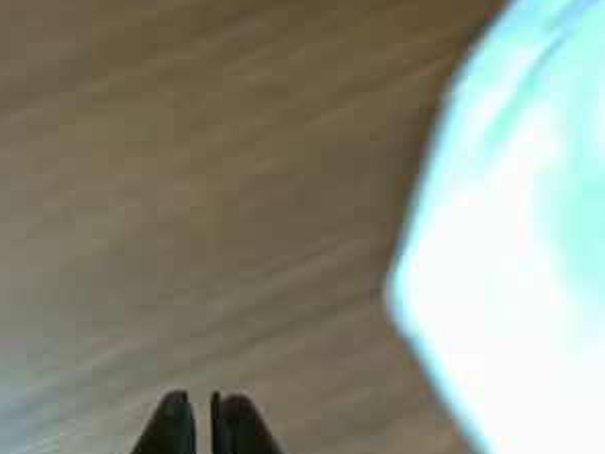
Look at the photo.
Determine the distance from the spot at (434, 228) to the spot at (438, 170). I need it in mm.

21 millimeters.

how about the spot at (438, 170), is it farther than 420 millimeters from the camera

No.

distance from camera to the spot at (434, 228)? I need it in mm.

244 millimeters.

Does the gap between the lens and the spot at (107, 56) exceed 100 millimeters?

Yes.

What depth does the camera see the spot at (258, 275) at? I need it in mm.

250 millimeters.

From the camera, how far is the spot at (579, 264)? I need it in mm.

241 millimeters.

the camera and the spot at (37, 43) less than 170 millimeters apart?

No.

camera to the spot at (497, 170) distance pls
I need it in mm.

242 millimeters.

